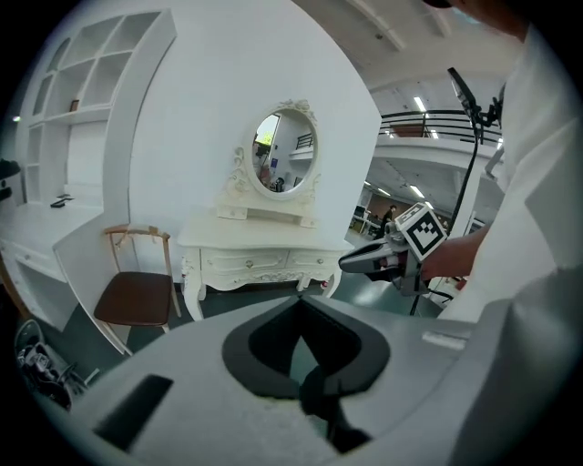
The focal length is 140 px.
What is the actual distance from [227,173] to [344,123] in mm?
1048

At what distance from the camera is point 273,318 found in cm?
7.6

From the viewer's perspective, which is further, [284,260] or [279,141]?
[279,141]

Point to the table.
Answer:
(265, 241)

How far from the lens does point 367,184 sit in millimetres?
4512

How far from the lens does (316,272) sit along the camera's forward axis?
885 millimetres

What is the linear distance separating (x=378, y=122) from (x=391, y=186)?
11.952 ft

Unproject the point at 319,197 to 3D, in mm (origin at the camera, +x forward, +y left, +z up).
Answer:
(1154, -226, 308)

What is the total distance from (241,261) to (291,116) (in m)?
1.038

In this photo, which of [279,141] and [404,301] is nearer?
[279,141]

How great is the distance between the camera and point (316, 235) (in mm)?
967

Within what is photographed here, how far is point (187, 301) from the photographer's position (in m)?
0.578

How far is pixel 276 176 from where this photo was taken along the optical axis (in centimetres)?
100.1

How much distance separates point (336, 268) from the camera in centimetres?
96.3

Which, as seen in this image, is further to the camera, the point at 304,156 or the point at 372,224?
the point at 372,224

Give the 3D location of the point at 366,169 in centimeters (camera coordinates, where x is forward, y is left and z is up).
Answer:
(128.4, -77.9, 66.9)

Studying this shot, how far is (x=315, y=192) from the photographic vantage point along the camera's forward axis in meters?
1.103

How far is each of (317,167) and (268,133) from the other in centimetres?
44.7
